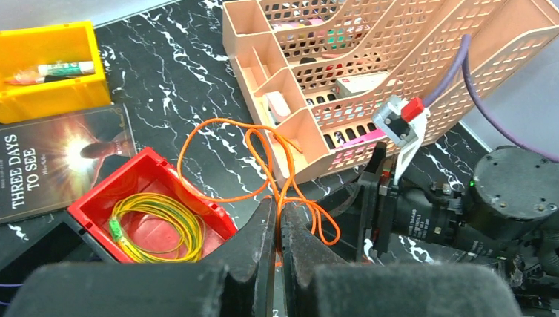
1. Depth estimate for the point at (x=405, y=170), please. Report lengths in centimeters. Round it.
It's roughly 31 centimeters from the lens.
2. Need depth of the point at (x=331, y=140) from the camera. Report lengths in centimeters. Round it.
Its depth is about 57 centimeters.
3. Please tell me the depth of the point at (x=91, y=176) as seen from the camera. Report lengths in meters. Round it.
I'd estimate 0.46 meters.
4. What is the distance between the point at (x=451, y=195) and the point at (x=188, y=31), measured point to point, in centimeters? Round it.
I get 56 centimeters.
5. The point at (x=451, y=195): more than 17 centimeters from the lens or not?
Yes.
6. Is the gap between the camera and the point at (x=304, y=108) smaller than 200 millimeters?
No.
